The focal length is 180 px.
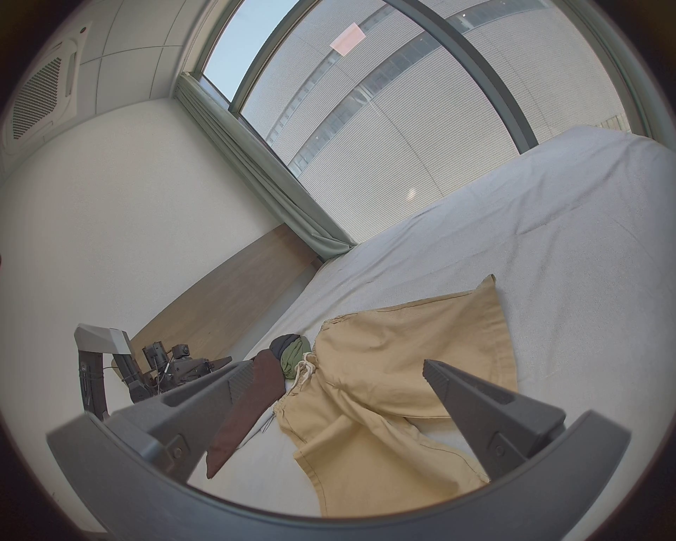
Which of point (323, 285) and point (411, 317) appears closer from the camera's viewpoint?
point (411, 317)

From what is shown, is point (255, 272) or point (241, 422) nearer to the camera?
point (241, 422)

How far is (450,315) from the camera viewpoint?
0.280m

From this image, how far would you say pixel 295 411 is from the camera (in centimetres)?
31.5

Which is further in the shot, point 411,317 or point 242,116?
point 242,116

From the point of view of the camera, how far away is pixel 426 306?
1.152ft

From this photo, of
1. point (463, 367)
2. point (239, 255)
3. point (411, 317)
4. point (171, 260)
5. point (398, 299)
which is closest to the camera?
point (463, 367)

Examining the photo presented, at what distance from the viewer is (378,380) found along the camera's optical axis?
24.3 centimetres

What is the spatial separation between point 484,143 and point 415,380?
120.0 centimetres

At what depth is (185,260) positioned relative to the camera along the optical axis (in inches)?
34.96

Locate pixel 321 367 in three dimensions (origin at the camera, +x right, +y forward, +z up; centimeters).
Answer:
(-2.8, 32.8, -18.6)

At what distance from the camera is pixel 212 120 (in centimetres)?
105.1

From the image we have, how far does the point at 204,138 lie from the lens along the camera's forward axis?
1.166 meters

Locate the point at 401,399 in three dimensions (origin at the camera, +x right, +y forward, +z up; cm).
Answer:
(8.7, 20.5, -17.0)

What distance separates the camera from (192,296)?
0.836 m

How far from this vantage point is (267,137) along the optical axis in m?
1.213

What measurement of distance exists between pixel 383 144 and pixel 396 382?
3.898 feet

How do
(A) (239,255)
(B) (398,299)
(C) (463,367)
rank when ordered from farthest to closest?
(A) (239,255) → (B) (398,299) → (C) (463,367)

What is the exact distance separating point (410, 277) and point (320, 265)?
104.5 centimetres

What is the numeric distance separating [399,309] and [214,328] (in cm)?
93.9

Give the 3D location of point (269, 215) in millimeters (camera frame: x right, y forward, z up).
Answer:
(-529, 1373, 447)

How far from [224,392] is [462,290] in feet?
1.302

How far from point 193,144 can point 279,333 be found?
167.5 centimetres
